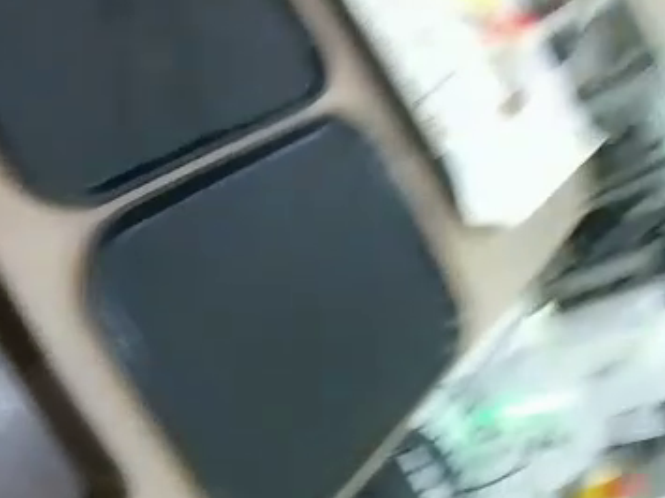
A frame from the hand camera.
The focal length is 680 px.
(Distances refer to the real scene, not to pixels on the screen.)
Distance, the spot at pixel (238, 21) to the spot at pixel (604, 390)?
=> 0.666 m
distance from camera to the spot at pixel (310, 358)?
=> 0.536 m
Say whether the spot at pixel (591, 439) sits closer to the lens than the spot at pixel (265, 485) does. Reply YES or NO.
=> NO
